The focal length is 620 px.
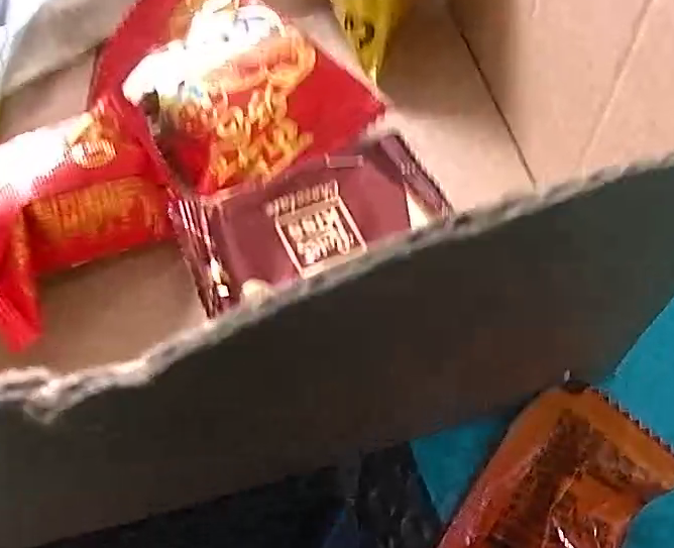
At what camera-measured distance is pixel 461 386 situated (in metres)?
0.096

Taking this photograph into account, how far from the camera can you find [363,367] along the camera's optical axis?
0.070 m

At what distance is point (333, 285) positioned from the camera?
47 millimetres

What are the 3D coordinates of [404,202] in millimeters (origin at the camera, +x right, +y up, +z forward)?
(15, 17, 146)

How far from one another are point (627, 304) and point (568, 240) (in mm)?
37

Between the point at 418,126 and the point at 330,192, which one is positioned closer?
the point at 330,192

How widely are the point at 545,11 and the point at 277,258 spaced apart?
0.263 feet

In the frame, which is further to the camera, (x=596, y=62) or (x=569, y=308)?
(x=596, y=62)

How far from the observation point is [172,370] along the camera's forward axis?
49 mm

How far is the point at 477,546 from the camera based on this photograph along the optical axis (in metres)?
0.109

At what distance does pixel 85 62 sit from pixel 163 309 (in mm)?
105

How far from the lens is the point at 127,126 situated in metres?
0.147

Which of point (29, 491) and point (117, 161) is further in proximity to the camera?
point (117, 161)

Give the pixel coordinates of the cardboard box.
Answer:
(283, 394)

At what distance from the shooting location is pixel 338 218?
0.140 meters

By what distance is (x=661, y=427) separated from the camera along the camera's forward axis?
4.75 inches

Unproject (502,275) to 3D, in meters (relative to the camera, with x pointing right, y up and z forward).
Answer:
(0.016, 0.000, 0.059)

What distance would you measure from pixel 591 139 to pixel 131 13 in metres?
0.130
